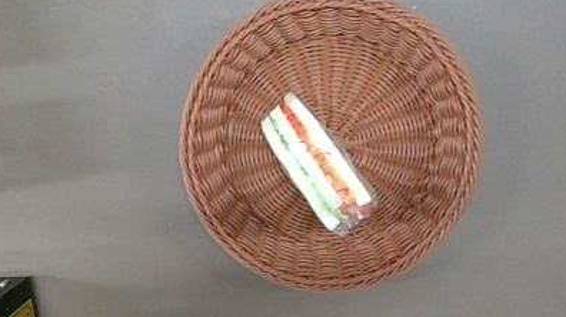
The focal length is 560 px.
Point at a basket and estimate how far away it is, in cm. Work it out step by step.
Pixel: (375, 72)
Opposite edges: (180, 139), (480, 139)
Apparent size = 480 - 180 = 300 px
Actual size ≈ 29.3 cm
Depth = focal length * actual size / apparent size = 560 * 29.3 / 300 = 54.7 cm
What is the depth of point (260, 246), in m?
0.591
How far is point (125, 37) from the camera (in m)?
0.579
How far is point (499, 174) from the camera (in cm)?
60.0
